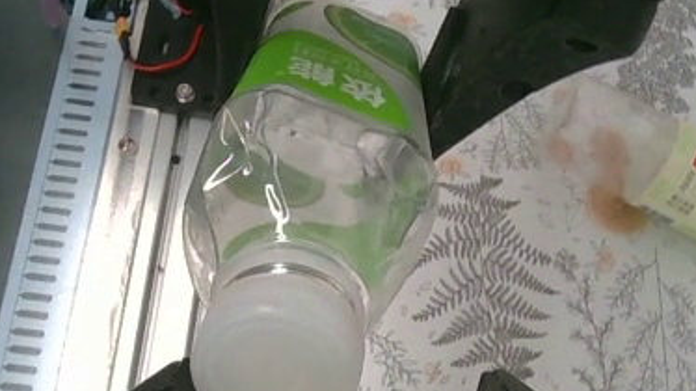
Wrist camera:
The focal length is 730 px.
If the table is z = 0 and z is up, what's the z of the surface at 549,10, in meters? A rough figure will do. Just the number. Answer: 0.31
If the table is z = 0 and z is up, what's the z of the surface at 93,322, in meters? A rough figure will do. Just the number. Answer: 0.00
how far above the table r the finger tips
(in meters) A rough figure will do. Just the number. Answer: 0.29
